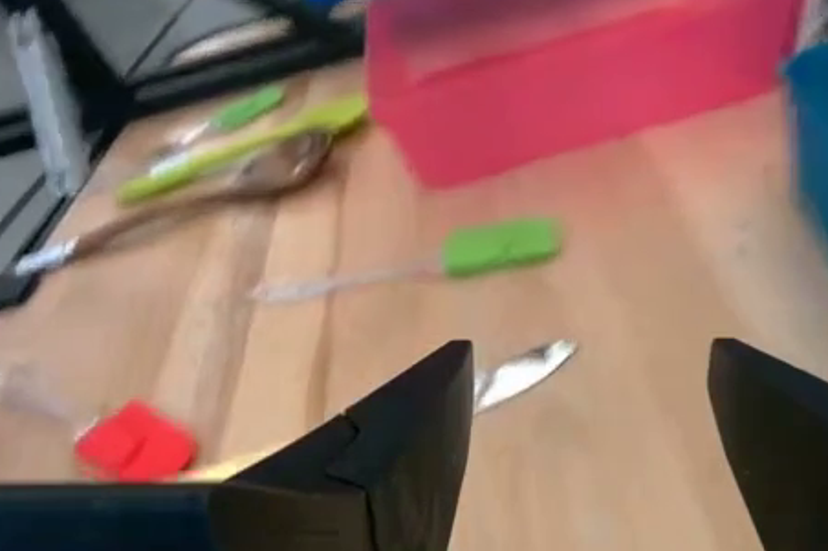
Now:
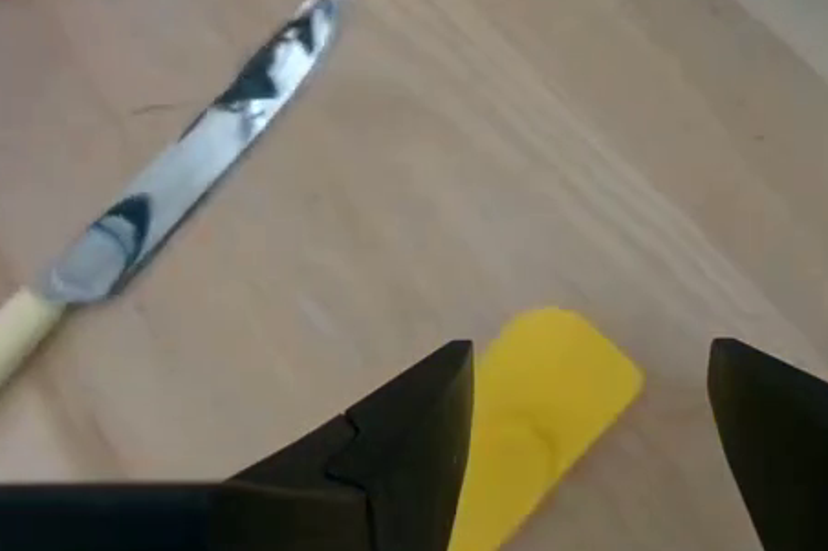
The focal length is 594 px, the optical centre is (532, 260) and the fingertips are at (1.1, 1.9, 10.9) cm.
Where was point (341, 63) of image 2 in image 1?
[556, 386]
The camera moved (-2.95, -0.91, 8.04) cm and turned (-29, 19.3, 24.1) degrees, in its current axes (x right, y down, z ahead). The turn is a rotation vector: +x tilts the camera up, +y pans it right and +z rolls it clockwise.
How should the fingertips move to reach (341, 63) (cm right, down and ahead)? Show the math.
Same point in image 1: (556, 386)
Lens distortion: small
With the camera's turn undone = (556, 386) rotated by (29, -19.3, -24.1) degrees = (337, 106)
Parallax in y = 106 - 63 = 43 px
Pixels from centre = 106 - 260 = -154 px
Depth = (focal length · move down - pixels from centre · move ahead) / parallax = (594 · (-0.91) - (-154) · 8.04) / 43 = (-540.54 - (-1238.16)) / 43 = 697.62 / 43 = 16.2 cm
Right of the camera = (x - centre x) · depth / focal length = (341 - 532) · 16.2 / 594 = -5.2 cm
Down from the camera = (y - centre y) · depth / focal length = (63 - 260) · 16.2 / 594 = -5.4 cm
From the fingertips = (right, down, depth) - fingertips = (-5.2, -5.4, 16.2) - (1.1, 1.9, 10.9) = (-6.3, -7.3, 5.3) cm
If I closed now, would that point be between the fingertips? no
